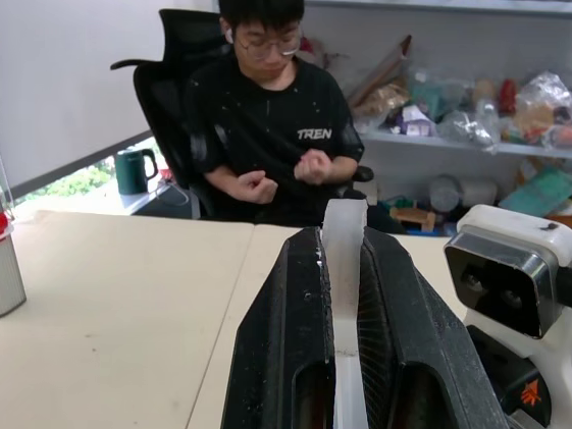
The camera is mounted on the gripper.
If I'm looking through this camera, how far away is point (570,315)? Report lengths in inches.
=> 6 in
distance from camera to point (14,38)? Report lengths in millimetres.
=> 809 mm
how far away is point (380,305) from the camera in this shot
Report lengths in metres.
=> 0.07 m
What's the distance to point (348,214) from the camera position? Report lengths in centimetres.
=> 9 cm
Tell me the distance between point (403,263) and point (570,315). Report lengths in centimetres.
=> 12 cm
